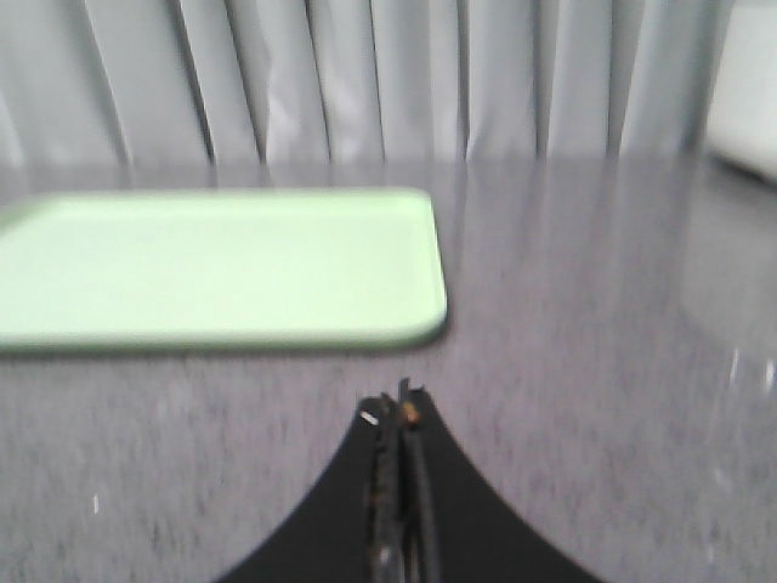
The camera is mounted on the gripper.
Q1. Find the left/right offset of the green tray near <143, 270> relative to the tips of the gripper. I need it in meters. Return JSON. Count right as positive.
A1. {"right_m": -0.179}

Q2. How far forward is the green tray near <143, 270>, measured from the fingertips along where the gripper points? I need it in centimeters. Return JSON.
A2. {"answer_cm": 30.8}

